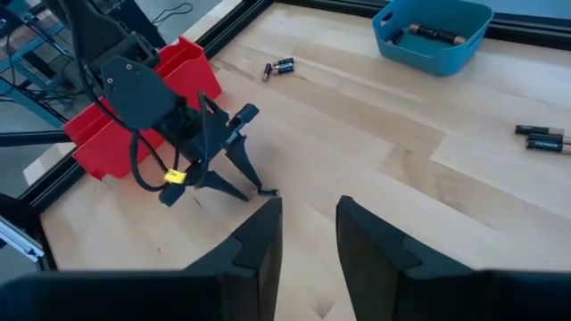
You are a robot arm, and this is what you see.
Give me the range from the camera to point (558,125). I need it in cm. 34.2 cm
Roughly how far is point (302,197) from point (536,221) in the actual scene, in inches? 10.2 in
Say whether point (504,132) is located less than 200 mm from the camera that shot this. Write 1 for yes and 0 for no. 0
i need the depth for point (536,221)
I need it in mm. 296 mm
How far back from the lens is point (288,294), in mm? 336 mm
